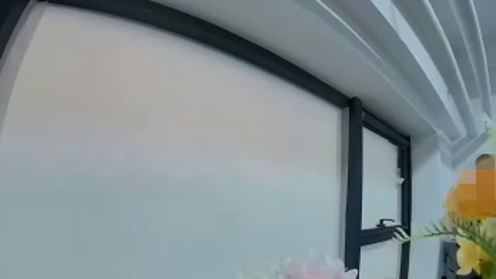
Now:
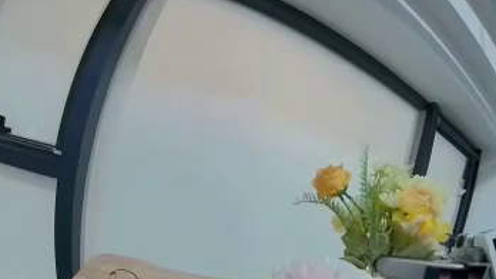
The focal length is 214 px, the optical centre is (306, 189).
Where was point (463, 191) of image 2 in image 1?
[402, 179]
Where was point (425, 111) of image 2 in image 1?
[347, 108]
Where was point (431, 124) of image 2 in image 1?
[356, 120]
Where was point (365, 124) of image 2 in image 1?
[286, 133]
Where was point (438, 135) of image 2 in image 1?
[365, 131]
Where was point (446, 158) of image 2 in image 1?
[378, 152]
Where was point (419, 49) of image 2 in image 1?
[330, 39]
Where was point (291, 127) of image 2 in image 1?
[197, 153]
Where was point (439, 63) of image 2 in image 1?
[354, 52]
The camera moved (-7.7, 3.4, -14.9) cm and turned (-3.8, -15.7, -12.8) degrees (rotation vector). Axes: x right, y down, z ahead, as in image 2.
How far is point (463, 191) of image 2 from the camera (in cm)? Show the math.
Same point in image 1: (402, 179)
Lens distortion: too large to triangulate
Depth ≈ 172.7 cm
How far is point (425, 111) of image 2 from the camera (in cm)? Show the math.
Same point in image 1: (347, 108)
Lens distortion: too large to triangulate
Depth ≈ 130.8 cm
